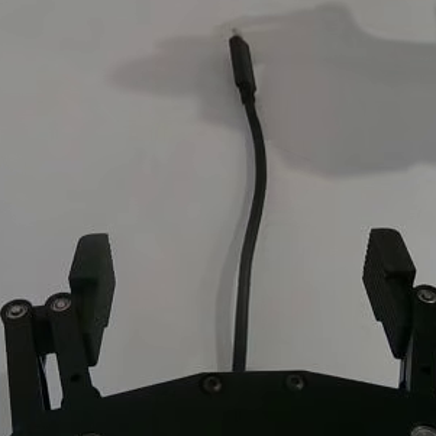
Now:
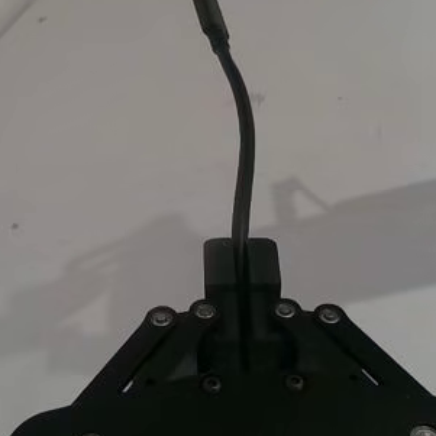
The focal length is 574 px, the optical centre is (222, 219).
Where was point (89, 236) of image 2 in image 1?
[91, 17]
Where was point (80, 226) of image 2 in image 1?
[82, 4]
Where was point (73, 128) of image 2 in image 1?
out of view
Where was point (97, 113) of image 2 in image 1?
out of view
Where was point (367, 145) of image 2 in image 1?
out of view
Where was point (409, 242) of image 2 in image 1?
out of view
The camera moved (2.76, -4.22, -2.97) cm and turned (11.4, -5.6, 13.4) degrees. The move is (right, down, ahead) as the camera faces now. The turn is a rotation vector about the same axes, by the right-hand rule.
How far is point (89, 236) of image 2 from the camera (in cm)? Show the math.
Match in image 1: (91, 17)
Lens distortion: small
Corrected for the turn = (91, 17) rotated by (-11.4, 5.6, -13.4) degrees = (125, 167)
Parallax in y = 167 − 236 = -69 px
Pixels from centre = 167 − 219 = -52 px
Depth = (focal length × move down − pixels from centre × move ahead) ÷ parallax = (574 × (-4.22) − (-52) × (-2.97)) ÷ (-69) = (-2422.28 − 154.44) ÷ (-69) = -2576.72 ÷ (-69) = 37.3 cm
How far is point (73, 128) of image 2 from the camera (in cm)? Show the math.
Match in image 1: out of view, so can't triangulate
Depth ≈ 44.6 cm
